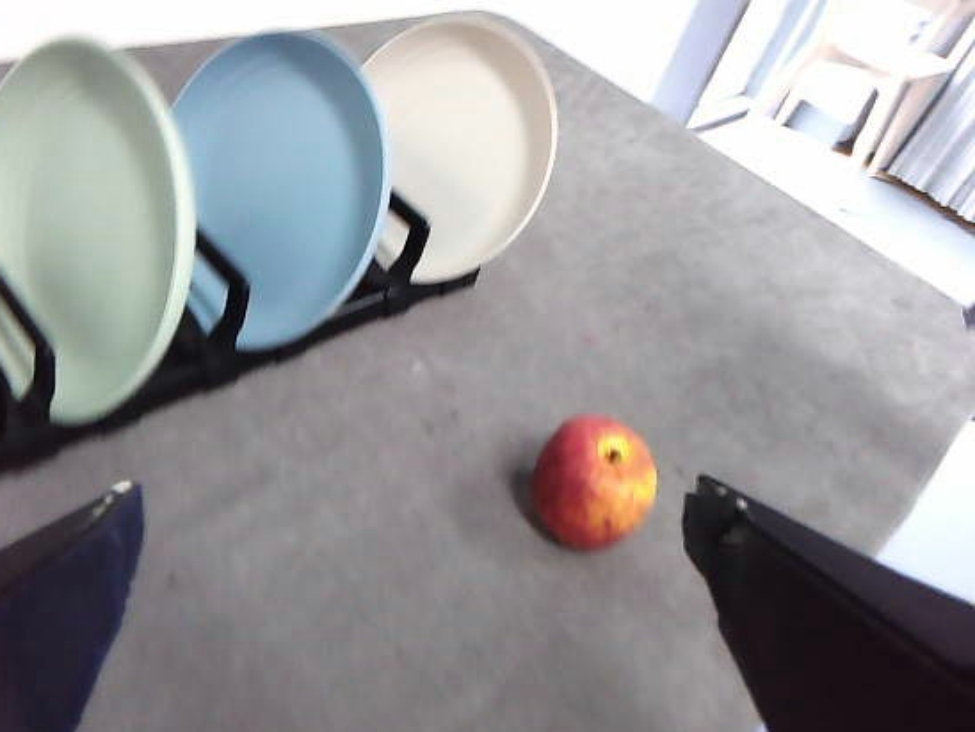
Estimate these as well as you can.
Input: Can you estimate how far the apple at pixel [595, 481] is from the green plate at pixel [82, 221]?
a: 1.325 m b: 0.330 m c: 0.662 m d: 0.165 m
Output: b
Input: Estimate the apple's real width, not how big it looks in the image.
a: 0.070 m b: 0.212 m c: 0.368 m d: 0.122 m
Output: a
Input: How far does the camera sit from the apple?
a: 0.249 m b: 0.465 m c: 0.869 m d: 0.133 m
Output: b
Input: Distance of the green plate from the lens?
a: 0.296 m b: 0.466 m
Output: b
